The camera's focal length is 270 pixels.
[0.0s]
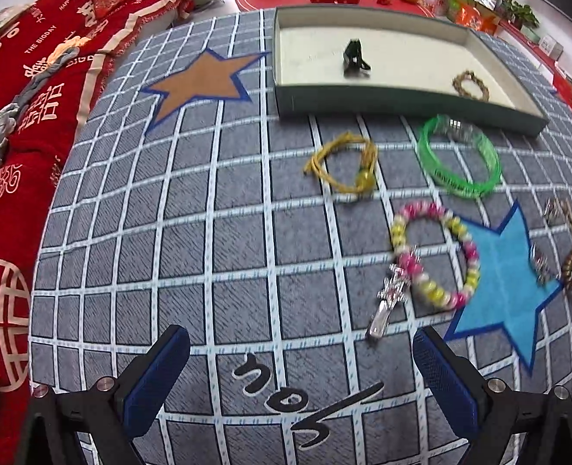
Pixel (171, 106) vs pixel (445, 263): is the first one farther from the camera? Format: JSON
{"estimate": true}
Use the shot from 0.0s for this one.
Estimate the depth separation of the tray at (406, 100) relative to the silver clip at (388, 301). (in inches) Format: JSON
{"estimate_in": 1.6}
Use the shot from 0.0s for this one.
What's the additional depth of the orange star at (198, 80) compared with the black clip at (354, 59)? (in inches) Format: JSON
{"estimate_in": 1.3}
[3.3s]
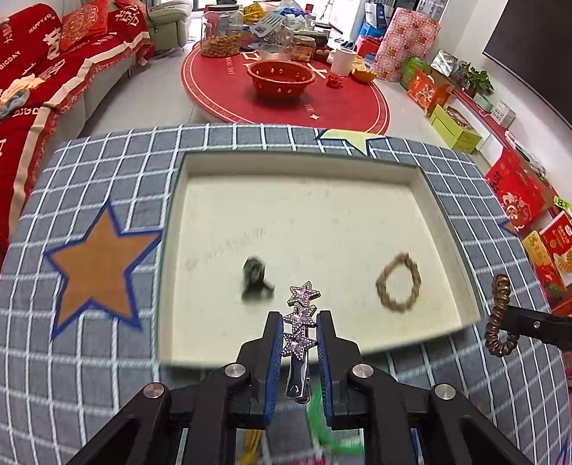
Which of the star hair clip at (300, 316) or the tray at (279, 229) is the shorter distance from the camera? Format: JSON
{"estimate": "star hair clip"}
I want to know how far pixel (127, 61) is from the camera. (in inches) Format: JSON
{"estimate_in": 50.5}
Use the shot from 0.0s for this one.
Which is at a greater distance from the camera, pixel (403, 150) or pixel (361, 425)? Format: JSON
{"estimate": "pixel (403, 150)"}
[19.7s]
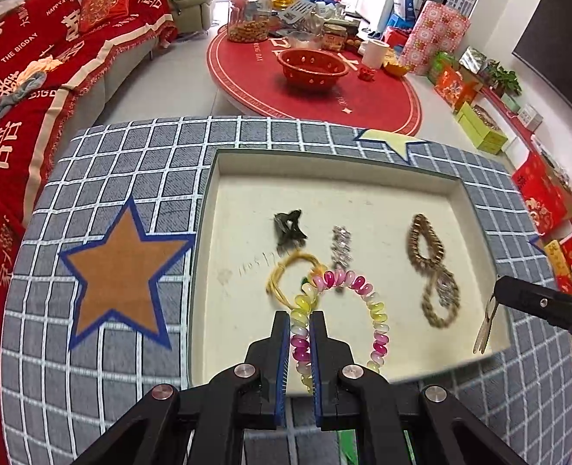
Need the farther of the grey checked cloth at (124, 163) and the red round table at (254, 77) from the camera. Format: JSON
{"estimate": "red round table"}
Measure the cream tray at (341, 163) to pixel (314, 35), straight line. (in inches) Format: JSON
{"estimate_in": 31.8}
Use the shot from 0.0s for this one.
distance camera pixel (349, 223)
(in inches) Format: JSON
{"estimate_in": 6.3}
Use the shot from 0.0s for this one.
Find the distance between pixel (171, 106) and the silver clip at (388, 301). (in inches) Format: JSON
{"estimate_in": 10.0}
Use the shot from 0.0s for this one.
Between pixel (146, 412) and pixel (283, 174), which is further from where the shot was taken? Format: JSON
{"estimate": "pixel (283, 174)"}
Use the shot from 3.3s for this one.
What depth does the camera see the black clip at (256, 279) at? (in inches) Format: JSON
{"estimate_in": 8.3}
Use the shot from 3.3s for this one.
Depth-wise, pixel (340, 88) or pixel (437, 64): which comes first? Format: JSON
{"estimate": "pixel (340, 88)"}
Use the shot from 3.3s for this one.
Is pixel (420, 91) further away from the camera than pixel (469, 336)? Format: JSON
{"estimate": true}
